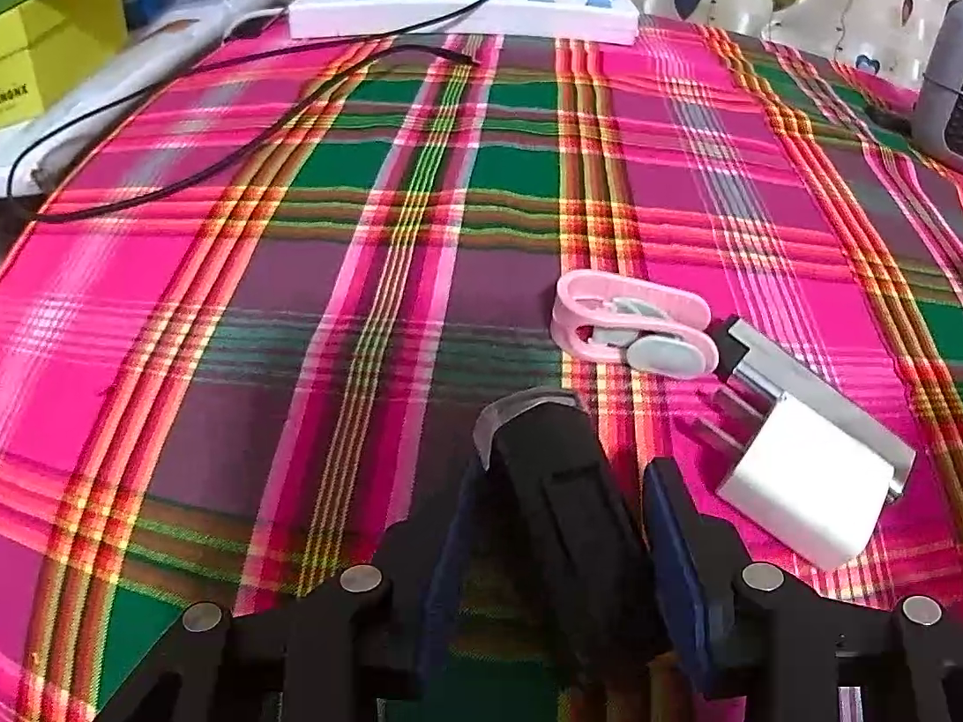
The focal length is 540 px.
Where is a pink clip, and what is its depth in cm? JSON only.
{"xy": [583, 294], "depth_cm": 16.0}
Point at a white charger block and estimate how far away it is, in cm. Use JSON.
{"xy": [803, 480], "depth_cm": 11.9}
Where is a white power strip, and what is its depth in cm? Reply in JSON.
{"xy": [333, 7], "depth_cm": 30.9}
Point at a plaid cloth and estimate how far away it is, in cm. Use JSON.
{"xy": [191, 397], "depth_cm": 13.3}
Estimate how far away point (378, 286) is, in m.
0.170
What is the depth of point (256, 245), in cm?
17.6
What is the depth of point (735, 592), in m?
0.075
